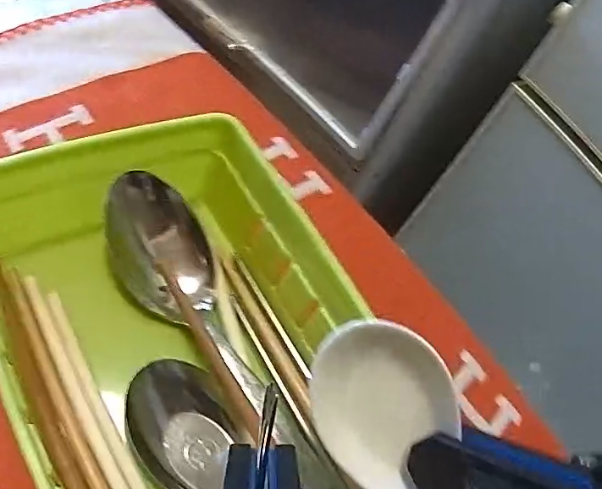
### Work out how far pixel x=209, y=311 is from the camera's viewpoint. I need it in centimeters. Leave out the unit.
19.7

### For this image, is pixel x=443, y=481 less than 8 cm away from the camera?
no

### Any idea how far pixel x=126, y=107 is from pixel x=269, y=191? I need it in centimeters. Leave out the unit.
11.6

